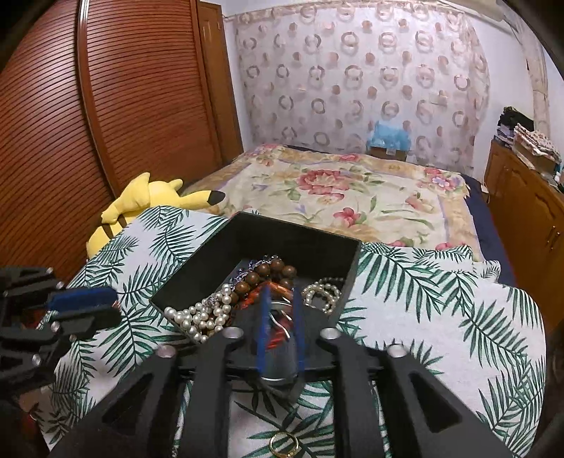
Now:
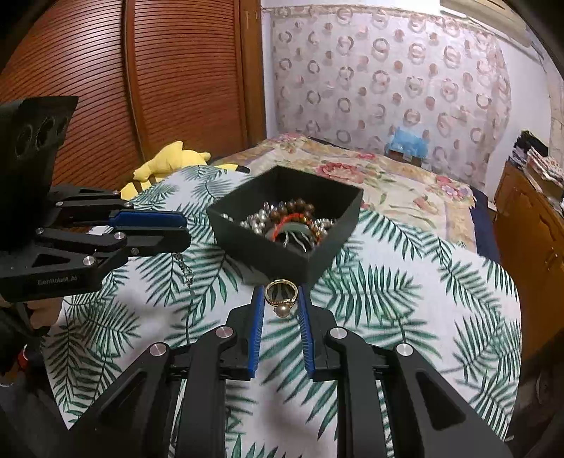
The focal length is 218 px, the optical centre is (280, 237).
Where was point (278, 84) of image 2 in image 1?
[248, 93]
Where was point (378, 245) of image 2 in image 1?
[384, 309]
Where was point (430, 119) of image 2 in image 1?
[409, 108]
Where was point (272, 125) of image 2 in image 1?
[247, 137]
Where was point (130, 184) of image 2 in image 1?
[100, 228]
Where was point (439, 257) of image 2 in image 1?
[459, 304]
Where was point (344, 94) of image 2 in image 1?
[317, 95]
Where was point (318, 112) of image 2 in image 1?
[292, 117]
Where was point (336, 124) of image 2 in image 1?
[312, 128]
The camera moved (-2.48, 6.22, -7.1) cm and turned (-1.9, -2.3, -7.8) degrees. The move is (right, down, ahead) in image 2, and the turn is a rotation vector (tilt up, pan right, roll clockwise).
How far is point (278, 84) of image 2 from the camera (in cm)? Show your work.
Same point in image 1: (248, 93)
Lens distortion: too large to triangulate
Estimated depth ~ 186.4 cm
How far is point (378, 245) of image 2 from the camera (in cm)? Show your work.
Same point in image 1: (384, 309)
Lens distortion: too large to triangulate
Estimated depth ~ 24.4 cm
